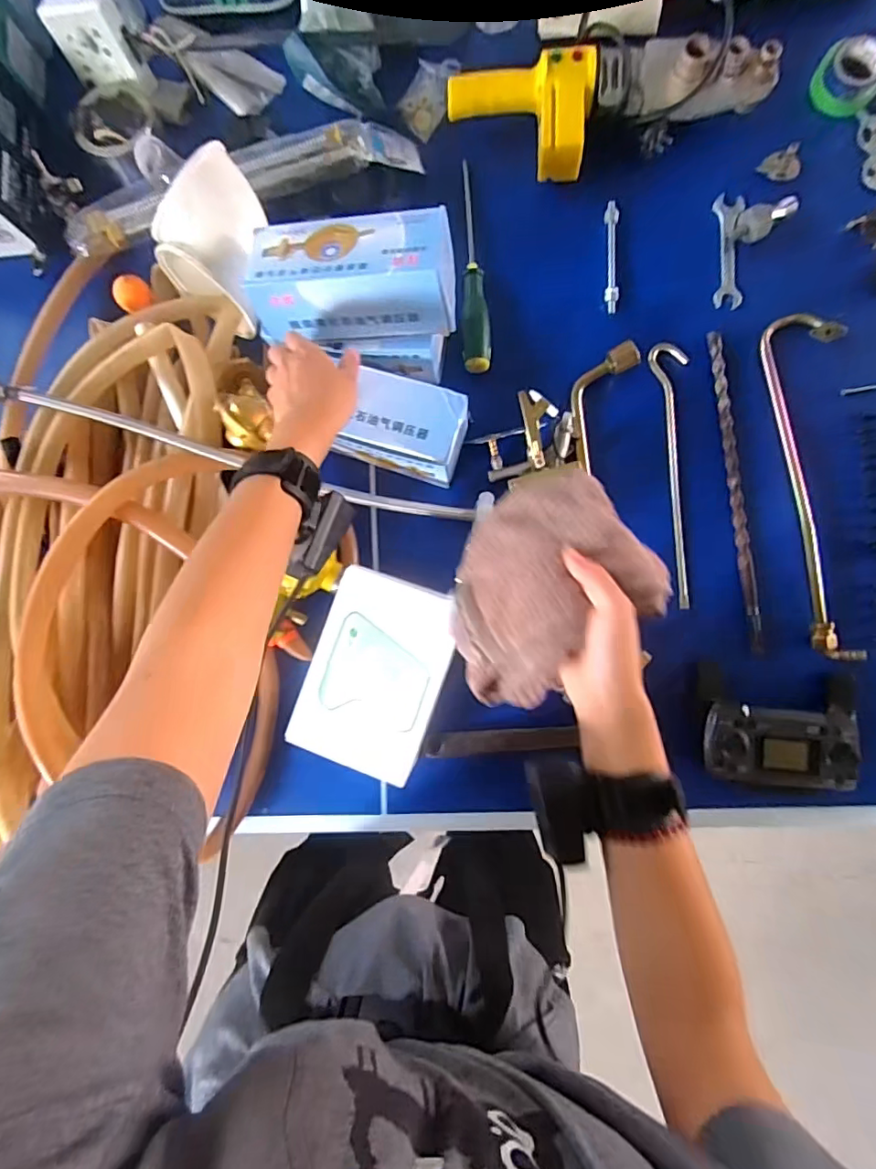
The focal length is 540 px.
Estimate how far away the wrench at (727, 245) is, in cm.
59.1
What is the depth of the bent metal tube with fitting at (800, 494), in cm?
55.7
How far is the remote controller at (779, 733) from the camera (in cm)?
53.9
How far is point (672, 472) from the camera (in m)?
0.575
